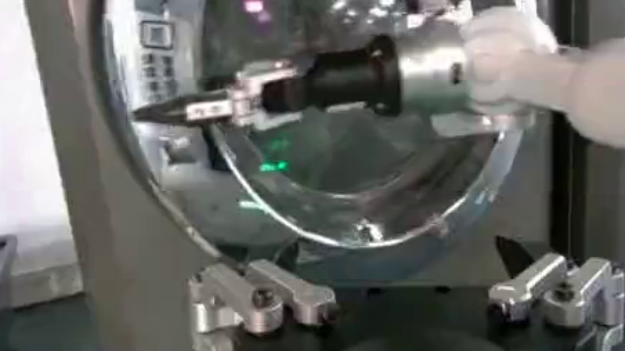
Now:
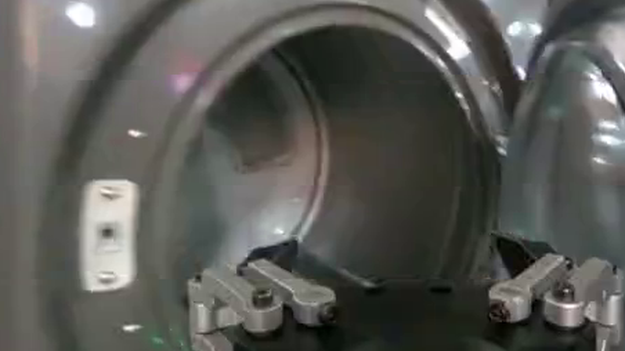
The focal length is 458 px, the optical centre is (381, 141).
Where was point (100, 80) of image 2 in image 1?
out of view
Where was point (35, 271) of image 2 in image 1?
[96, 99]
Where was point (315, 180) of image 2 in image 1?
hidden
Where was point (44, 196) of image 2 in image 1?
[90, 46]
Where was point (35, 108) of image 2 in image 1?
out of view
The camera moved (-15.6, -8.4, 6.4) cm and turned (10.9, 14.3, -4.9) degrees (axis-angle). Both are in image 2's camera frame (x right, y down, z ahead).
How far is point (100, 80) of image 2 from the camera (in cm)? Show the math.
In image 1: out of view, so can't triangulate
Depth ~ 33.7 cm
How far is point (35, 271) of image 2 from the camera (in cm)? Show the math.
In image 1: (96, 99)
Lens distortion: small
With the camera's turn undone = (96, 99) rotated by (-10.9, -14.3, 4.9) degrees = (-92, 152)
Parallax in x = -92 - 35 = -127 px
Pixels from centre = -92 - 381 = -473 px
Depth = (focal length * move right - pixels from centre * move ahead) / parallax = (458 * (-15.6) - (-473) * 6.4) / (-127) = (-7144.8 - (-3027.2)) / (-127) = -4117.6 / (-127) = 32.4 cm
